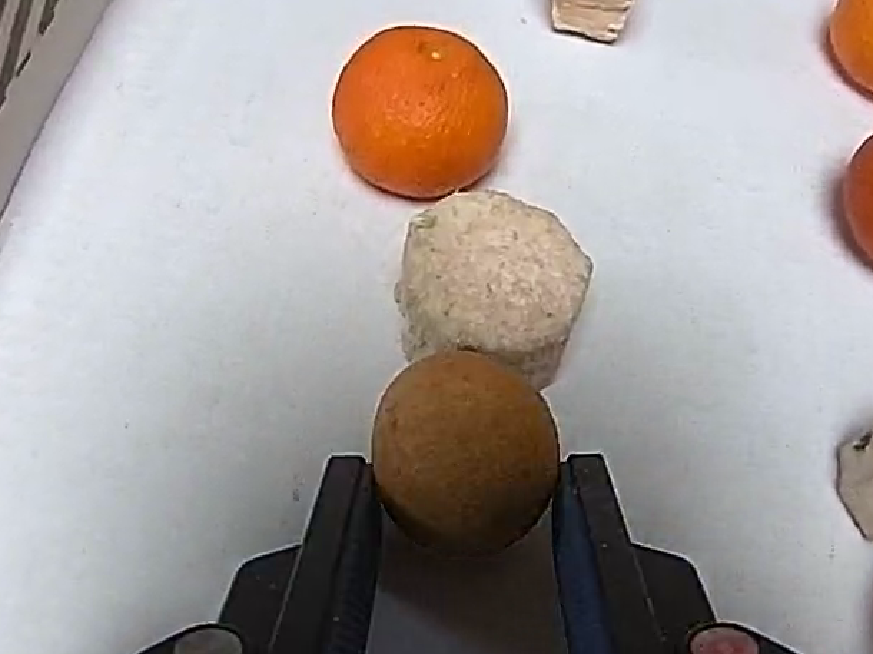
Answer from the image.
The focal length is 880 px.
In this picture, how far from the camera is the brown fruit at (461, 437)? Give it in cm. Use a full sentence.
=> The distance between the lens and the brown fruit at (461, 437) is 10.9 cm.
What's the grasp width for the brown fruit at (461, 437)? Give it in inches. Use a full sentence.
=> The brown fruit at (461, 437) is roughly 1.0 in across.
